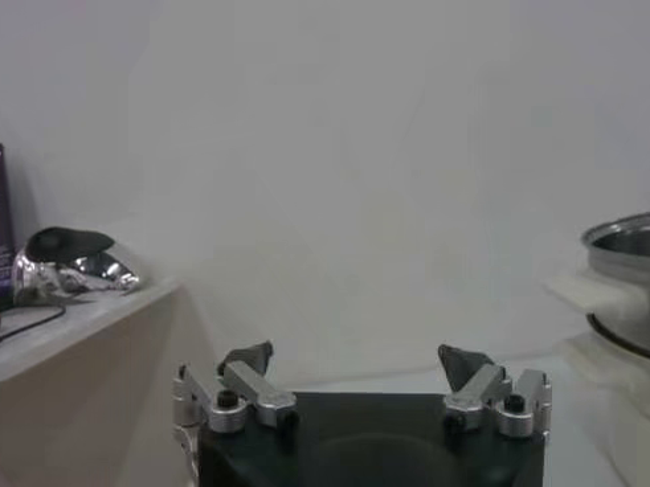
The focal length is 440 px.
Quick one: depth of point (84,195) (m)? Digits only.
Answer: 0.773
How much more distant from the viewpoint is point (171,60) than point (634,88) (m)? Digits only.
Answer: 0.111
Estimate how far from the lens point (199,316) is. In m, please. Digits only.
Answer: 0.761
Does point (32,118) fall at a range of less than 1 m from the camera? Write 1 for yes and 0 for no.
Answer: 1
